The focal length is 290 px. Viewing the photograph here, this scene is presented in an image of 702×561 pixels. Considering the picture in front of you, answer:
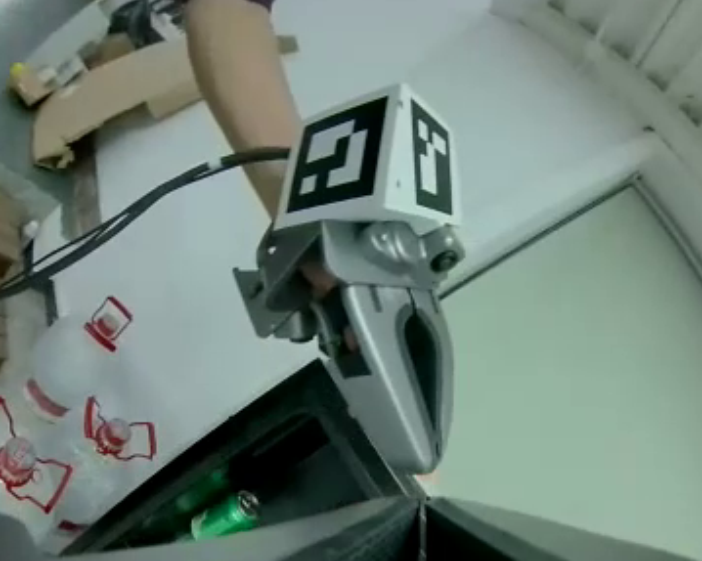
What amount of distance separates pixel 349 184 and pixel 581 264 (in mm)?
1233

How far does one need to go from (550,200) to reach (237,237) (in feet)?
3.408

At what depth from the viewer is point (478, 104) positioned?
1102mm

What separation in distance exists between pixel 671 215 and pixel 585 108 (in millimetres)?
692

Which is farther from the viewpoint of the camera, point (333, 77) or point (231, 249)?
point (333, 77)

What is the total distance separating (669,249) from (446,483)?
1520 mm

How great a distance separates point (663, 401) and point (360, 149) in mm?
1461

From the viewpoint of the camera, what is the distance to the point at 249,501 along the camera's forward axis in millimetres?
412

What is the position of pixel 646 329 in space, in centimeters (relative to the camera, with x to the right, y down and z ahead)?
(119.6, 14.1, 83.0)

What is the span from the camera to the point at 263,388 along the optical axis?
779 millimetres

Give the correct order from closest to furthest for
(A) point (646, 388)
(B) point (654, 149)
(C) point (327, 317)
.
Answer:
(C) point (327, 317), (A) point (646, 388), (B) point (654, 149)

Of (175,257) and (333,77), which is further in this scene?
(333,77)

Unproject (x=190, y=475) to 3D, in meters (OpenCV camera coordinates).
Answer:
(-0.193, 0.206, 0.279)

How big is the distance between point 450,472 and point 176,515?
80.2cm

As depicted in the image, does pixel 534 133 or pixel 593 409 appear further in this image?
pixel 534 133

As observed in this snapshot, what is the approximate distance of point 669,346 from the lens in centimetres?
78.1

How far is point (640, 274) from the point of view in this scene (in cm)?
91.8

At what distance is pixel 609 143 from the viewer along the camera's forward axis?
3.215 feet

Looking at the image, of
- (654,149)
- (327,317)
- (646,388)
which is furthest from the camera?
(654,149)

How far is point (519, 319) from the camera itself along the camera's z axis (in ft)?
3.020

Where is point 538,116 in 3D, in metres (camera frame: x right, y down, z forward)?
(0.741, -0.740, 1.057)

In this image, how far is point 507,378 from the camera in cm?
85.7

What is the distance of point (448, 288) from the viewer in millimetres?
991
